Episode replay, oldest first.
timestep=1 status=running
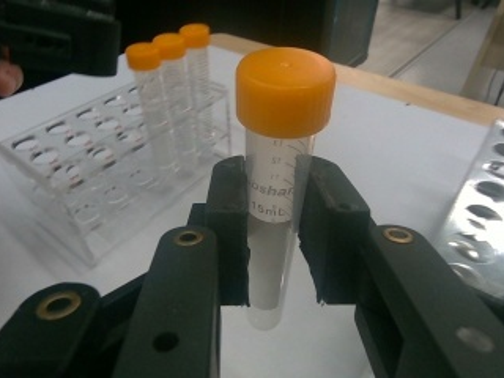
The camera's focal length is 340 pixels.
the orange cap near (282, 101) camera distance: 6.1 cm
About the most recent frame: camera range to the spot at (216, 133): 29.7 cm
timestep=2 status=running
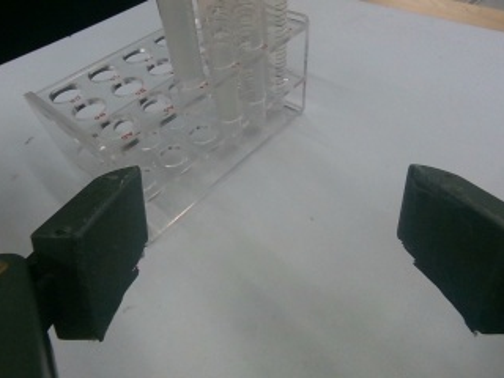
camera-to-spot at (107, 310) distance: 7.6 cm
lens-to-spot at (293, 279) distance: 18.0 cm
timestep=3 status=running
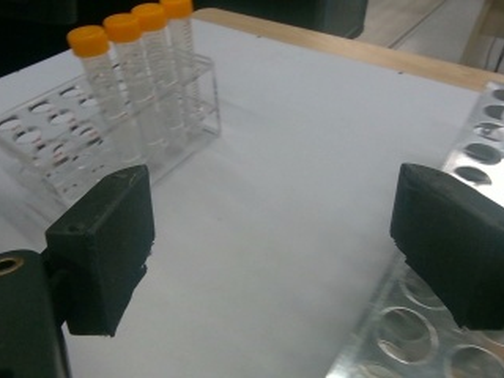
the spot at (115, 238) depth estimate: 7.7 cm
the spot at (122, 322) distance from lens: 20.0 cm
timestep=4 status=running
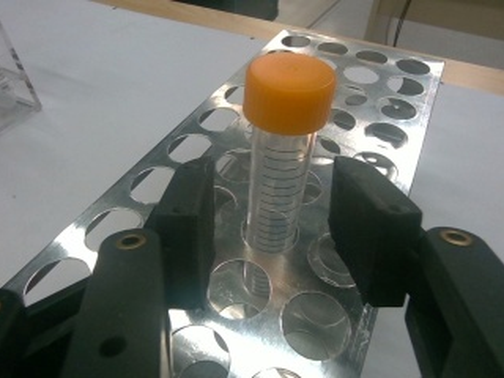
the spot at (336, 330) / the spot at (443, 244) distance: 3.9 cm
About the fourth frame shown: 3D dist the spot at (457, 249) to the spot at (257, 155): 5.0 cm
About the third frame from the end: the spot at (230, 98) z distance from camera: 20.3 cm
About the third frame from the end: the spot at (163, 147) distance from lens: 17.8 cm
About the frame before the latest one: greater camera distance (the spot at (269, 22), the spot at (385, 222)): the spot at (269, 22)
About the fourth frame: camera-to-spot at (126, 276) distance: 6.1 cm
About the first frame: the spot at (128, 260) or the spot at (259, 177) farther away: the spot at (128, 260)
